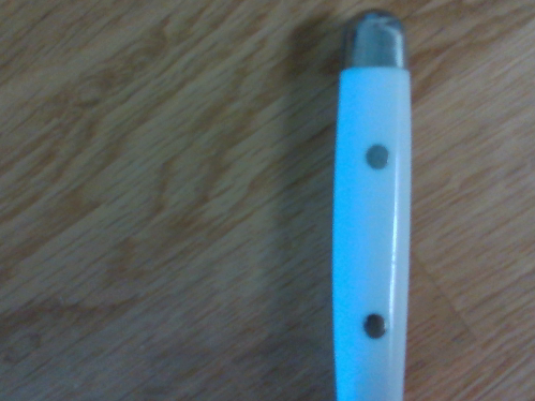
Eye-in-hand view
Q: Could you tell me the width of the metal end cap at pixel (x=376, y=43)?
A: 12 mm
